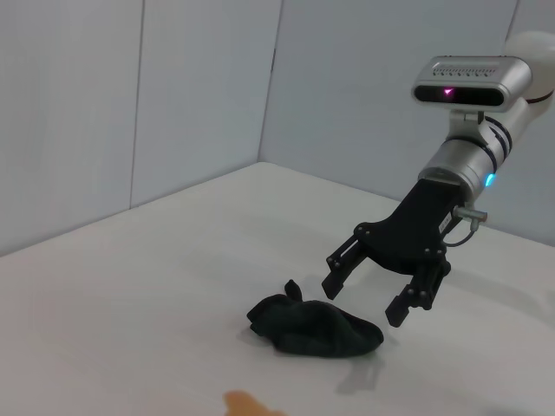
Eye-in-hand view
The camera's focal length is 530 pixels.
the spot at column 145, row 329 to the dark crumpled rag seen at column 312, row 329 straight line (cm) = 16
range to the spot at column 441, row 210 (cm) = 48
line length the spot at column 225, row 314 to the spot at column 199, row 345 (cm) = 6
